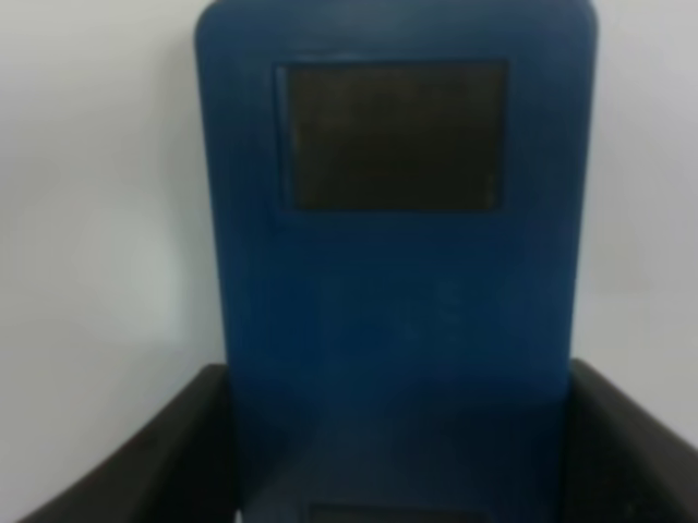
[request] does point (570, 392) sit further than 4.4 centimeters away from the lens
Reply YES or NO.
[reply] YES
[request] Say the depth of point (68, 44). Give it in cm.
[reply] 11.7 centimeters
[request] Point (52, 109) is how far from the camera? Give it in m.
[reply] 0.120 meters
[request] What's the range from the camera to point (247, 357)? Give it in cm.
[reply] 10.3 centimeters
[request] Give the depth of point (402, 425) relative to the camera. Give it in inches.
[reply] 4.1 inches
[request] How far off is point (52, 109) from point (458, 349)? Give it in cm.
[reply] 8.3 centimeters
